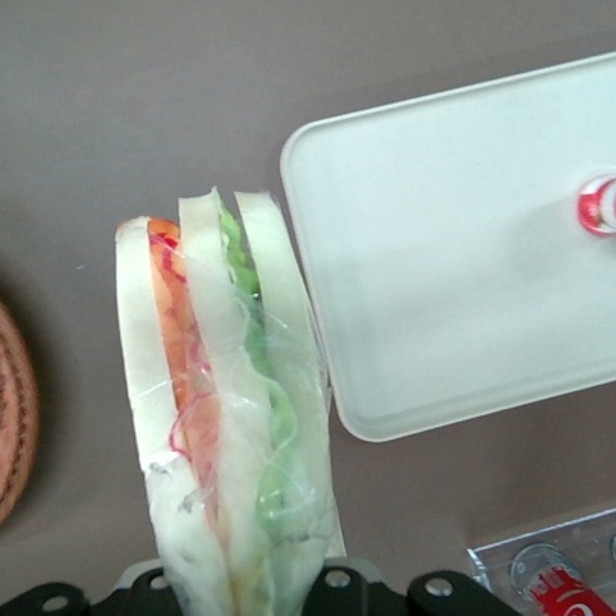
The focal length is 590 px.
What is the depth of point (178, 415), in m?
0.13
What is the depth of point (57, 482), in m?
0.49
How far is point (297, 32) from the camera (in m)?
0.45
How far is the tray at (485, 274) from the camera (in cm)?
49.0
